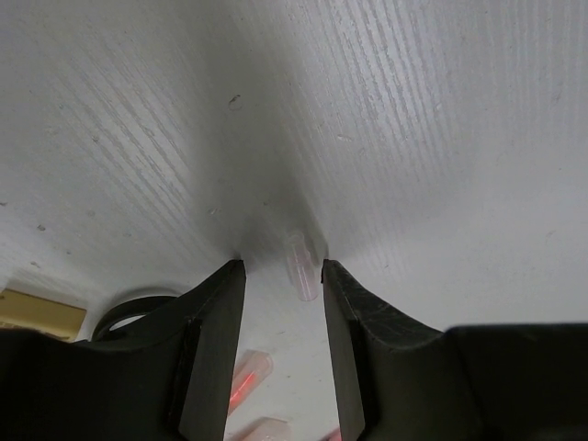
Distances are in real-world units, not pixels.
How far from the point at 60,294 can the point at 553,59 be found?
197 millimetres

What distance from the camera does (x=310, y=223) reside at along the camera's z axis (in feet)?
0.455

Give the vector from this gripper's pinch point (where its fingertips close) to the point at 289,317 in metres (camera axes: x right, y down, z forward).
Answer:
(0.003, 0.028, 0.024)

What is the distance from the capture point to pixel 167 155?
0.376 feet

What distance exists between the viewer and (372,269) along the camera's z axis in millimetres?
159

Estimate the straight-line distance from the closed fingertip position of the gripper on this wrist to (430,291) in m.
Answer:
0.076

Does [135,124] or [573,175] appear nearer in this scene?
[135,124]

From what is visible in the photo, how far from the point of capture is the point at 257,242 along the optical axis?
5.57 inches

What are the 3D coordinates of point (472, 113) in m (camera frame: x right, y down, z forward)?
(0.058, -0.037, 0.117)

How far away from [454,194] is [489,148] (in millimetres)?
20

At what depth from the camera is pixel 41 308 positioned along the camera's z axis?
14.6 centimetres

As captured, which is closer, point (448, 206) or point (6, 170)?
point (6, 170)

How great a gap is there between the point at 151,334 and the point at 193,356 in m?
0.011

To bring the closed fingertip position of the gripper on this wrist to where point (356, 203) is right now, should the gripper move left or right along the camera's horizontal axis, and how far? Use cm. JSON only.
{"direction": "right", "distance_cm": 2.8}

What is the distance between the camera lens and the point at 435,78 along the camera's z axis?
108mm

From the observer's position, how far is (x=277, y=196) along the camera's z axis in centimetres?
12.9

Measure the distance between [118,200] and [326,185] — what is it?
73 millimetres

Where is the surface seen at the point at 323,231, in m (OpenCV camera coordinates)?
(0.011, 0.002, 0.142)

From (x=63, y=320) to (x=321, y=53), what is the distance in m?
0.144

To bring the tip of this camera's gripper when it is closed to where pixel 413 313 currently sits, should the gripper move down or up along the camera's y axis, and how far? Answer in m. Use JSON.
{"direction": "down", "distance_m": 0.029}

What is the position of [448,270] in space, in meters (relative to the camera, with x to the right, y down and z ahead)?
(0.070, 0.021, 0.165)

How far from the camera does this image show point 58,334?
0.145m

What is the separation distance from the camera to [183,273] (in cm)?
14.8

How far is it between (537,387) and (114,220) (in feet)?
0.429
